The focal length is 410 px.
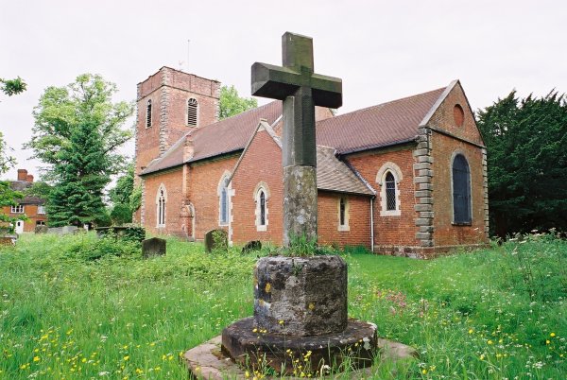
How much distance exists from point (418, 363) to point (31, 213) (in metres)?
66.8

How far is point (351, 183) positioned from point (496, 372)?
1460 cm

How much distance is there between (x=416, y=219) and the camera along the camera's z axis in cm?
1644

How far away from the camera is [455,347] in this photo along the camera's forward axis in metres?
4.05

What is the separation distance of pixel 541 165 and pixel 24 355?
27.0 meters

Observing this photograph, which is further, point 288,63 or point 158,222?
point 158,222

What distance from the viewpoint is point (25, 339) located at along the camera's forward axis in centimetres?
445

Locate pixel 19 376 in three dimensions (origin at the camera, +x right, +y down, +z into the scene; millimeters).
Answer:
(-2355, 1664, 3621)

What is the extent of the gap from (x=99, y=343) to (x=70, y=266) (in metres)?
6.57

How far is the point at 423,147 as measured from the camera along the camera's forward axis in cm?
1623

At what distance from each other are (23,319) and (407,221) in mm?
14251

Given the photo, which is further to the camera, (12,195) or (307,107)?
(12,195)

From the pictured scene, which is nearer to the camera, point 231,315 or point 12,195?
point 231,315

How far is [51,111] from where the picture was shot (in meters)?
36.1

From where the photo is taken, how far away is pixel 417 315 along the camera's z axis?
5734mm

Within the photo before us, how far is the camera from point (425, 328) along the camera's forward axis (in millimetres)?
4996

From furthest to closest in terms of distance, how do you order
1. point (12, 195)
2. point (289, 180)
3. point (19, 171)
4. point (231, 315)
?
point (19, 171) → point (12, 195) → point (231, 315) → point (289, 180)

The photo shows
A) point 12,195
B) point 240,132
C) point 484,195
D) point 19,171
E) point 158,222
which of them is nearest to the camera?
point 12,195

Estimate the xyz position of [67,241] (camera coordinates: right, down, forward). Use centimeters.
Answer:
(-832, 198, 1565)

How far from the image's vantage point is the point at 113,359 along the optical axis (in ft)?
13.3

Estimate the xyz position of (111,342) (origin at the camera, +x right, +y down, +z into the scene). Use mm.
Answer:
(-1914, 1703, 4531)

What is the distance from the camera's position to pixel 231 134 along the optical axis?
24891mm

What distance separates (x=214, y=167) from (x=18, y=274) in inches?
608
